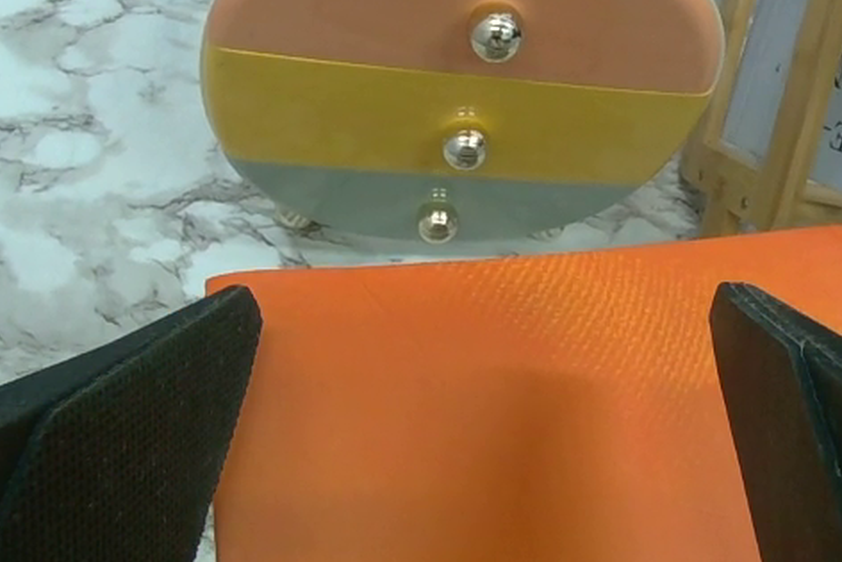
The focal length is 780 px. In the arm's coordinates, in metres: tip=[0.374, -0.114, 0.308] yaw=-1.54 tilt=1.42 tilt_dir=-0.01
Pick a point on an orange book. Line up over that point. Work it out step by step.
Orange book: pixel (544, 375)
Going straight down, the gripper lands at: (457, 350)
Error right in the picture ≈ 0.020 m
Error up in the picture ≈ -0.004 m
Picture right, in the arm's axes = (cos(yaw), sin(yaw)) = (cos(-1.54), sin(-1.54)) = (0.031, -1.000)
Picture up, in the arm's axes = (-sin(yaw), cos(yaw)) = (1.000, 0.031)
Move = error right · picture right + error up · picture up = 0.020 · (0.031, -1.000) + (-0.004) · (1.000, 0.031) = (-0.003, -0.020) m
New position = tip + move = (0.374, -0.114) + (-0.003, -0.020) = (0.371, -0.134) m
Length of the move = √((-0.003)² + (-0.020)²) = 0.02022 m
Lined up before the move (within 0.02 m)? 0.02022 ≥ 0.02, so no
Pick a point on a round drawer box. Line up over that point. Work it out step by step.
Round drawer box: pixel (462, 34)
Going straight down, the gripper lands at: (457, 350)
Error right in the picture ≈ 0.008 m
Error up in the picture ≈ 0.155 m
Picture right, in the arm's axes = (cos(yaw), sin(yaw)) = (cos(-1.54), sin(-1.54)) = (0.031, -1.000)
Picture up, in the arm's axes = (-sin(yaw), cos(yaw)) = (1.000, 0.031)
Move = error right · picture right + error up · picture up = 0.008 · (0.031, -1.000) + 0.155 · (1.000, 0.031) = (0.155, -0.003) m
New position = tip + move = (0.374, -0.114) + (0.155, -0.003) = (0.529, -0.117) m
Length of the move = √(0.155² + (-0.003)²) = 0.155 m
Lined up before the move (within 0.02 m)? 0.155 ≥ 0.02, so no
